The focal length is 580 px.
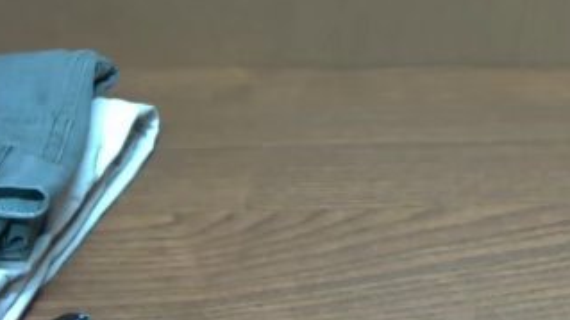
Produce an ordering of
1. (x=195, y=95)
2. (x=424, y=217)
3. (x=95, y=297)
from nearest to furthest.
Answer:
(x=95, y=297) < (x=424, y=217) < (x=195, y=95)

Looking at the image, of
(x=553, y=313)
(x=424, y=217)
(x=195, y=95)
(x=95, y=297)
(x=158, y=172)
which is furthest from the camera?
(x=195, y=95)

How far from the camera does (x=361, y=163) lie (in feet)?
1.48

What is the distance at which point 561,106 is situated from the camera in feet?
1.68

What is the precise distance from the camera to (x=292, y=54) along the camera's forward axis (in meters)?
0.60

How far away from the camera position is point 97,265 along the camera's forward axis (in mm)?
370

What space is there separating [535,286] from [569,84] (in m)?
0.31

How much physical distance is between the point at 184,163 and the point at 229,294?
0.15 m

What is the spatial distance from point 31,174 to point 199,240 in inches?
4.21

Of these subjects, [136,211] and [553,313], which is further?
[136,211]

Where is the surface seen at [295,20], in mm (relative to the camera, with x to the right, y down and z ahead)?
(12, -139, 581)

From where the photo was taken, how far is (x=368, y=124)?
0.50 m

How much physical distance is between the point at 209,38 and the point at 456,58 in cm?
25.5

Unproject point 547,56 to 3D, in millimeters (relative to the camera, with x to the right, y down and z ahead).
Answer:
(282, -112, 587)

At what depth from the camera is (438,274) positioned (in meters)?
0.34

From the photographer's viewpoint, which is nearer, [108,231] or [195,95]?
[108,231]

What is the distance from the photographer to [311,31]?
58.8 centimetres

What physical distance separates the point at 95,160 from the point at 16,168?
8.0 cm

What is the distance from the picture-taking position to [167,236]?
38.8cm

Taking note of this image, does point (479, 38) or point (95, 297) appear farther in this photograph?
point (479, 38)

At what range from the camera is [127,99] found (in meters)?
0.56

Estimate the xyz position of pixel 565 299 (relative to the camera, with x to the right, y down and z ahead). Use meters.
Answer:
(0.161, 0.081, 0.314)

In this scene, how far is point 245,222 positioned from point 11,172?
0.14 metres
